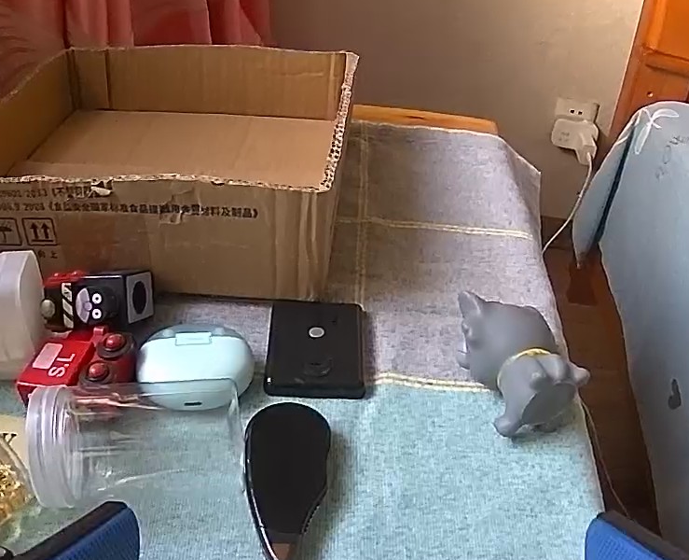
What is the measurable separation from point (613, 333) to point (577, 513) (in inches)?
35.06

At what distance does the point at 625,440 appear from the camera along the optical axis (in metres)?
0.985

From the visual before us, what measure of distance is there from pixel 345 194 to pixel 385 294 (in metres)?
0.120

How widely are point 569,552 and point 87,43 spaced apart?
686 millimetres

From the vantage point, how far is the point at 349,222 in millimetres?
476

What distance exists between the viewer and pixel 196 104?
0.576m

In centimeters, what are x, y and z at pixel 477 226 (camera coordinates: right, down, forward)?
(9.4, -3.9, 48.7)

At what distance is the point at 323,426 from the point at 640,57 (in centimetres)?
100.2

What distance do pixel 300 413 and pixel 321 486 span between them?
43 millimetres

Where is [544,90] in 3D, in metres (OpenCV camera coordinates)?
(0.385, -0.378, 1.286)

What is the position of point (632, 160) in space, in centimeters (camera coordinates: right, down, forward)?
(47.8, -20.9, 108.0)

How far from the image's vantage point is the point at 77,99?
0.569 metres

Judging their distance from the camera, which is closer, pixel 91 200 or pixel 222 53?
pixel 91 200

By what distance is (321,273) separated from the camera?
1.260 ft

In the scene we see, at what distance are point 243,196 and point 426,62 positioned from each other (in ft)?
3.318

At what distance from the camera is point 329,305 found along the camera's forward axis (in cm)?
39.0

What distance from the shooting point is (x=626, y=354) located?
98.9 centimetres

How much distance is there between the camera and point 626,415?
1.005 m

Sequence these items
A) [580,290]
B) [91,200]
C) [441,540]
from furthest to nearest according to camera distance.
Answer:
[580,290] → [91,200] → [441,540]

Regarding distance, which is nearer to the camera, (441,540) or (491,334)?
(441,540)

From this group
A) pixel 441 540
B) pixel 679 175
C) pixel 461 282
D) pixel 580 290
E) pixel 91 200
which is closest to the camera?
pixel 441 540

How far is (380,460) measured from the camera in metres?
0.316

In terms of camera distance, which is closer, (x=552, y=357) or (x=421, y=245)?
(x=552, y=357)
